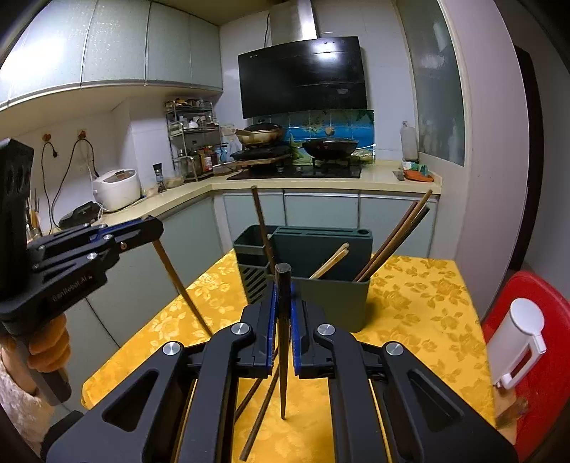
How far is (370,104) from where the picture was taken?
3.867ft

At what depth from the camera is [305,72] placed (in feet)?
3.639

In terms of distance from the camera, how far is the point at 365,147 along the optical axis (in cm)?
131.9

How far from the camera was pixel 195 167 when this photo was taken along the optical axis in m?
1.306

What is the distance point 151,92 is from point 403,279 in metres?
1.559

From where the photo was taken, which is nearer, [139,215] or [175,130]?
[139,215]

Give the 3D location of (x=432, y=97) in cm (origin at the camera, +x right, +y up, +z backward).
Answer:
(74.9, 68.3, -74.6)

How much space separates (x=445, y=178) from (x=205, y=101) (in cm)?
166.5

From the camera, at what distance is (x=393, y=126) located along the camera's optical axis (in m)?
1.189

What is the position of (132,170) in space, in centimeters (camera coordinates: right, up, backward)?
(-84.8, 36.0, -99.3)

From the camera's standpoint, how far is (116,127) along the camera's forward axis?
1.002 meters

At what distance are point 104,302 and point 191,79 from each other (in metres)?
1.411

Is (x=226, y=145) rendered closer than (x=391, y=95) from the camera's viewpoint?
No

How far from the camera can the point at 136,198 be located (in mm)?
1028

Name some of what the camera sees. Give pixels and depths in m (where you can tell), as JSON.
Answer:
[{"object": "dark chopstick", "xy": [284, 338]}, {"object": "green holder", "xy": [335, 296], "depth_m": 0.314}]

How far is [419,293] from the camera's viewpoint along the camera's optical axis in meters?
0.393

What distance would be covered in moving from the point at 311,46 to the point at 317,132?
625mm

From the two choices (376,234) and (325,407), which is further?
(376,234)
